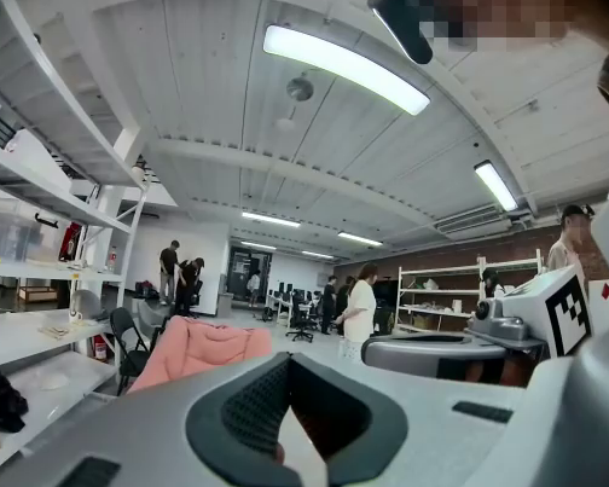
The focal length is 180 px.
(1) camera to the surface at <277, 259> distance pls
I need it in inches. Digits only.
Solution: 218.9
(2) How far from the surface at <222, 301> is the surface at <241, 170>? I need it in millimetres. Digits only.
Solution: 3852
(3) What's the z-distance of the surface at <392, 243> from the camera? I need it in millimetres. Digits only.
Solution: 4951
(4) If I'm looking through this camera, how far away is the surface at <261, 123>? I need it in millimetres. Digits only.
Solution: 1929
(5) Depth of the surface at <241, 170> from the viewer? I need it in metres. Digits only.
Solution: 2.856
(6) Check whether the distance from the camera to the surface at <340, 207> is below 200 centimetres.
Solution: No.
